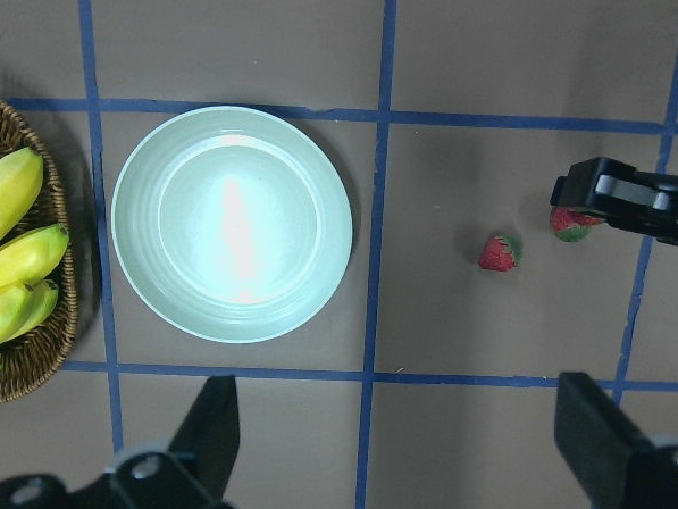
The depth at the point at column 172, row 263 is 18 inches.
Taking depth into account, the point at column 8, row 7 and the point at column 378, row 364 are 17 inches apart.
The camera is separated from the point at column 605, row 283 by 18 inches.
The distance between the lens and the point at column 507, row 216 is 18 inches.
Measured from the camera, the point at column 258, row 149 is 17 inches away.
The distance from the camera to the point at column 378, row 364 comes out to 19 inches.
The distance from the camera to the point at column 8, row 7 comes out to 17 inches.
